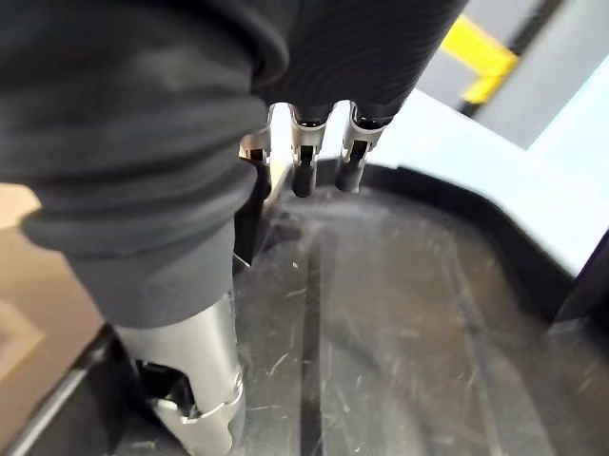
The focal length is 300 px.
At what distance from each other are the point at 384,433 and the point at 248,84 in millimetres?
144

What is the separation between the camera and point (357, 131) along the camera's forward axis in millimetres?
129

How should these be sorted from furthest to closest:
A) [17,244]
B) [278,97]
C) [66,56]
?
[17,244] → [278,97] → [66,56]

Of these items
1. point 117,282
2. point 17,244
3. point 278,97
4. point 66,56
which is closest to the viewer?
point 66,56

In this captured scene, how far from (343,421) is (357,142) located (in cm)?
12.3

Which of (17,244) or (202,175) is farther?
(17,244)

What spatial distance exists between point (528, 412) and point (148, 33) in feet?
0.735

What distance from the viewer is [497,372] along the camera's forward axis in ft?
0.563

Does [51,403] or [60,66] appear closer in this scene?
[60,66]

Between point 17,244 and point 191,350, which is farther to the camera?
point 17,244

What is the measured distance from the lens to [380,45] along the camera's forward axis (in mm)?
70

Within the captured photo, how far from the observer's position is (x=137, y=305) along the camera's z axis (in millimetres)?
64

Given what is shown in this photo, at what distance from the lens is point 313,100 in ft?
0.290

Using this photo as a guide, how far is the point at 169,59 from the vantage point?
43 mm

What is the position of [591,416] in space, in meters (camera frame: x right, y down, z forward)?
(0.172, 0.099, 0.168)

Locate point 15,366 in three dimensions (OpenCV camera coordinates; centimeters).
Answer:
(-12.9, 5.8, 14.1)

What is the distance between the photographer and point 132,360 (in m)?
0.074

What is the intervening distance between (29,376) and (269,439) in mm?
114

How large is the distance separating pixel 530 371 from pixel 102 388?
0.221 metres

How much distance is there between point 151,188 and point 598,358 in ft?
0.950

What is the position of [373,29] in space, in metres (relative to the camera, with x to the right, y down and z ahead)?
(0.018, -0.047, 0.066)

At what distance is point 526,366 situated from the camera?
18.2 cm

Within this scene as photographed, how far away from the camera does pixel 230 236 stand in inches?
2.73
